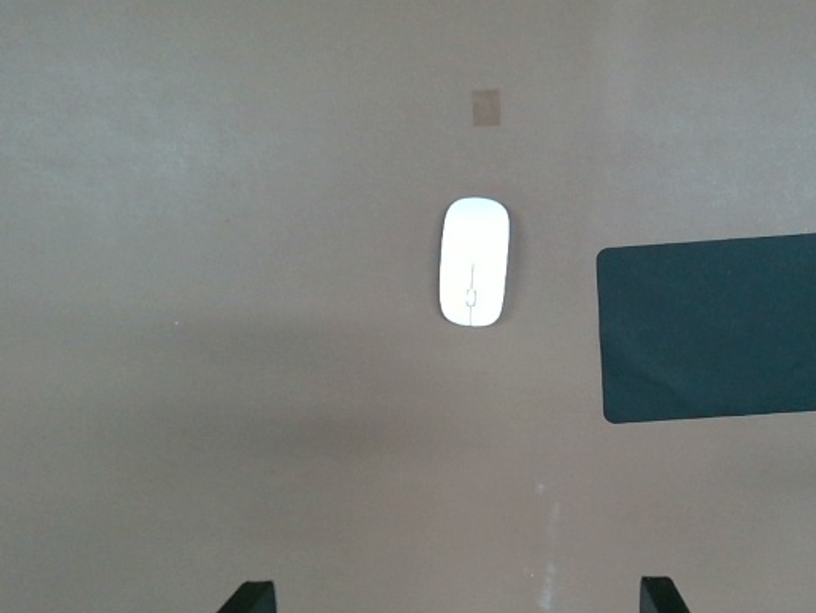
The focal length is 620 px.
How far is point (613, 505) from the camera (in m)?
0.593
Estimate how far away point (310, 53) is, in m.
0.524
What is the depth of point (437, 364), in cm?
57.3
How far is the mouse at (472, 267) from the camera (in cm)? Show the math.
True size ~ 11.3 cm
Edge pixels: (468, 326), (478, 198)
Size in pixels = sqrt((478 - 468)**2 + (326 - 198)**2) = 128 px
Distance = focal length * true size / size in pixels = 620 * 11.3 / 128 = 54.7 cm
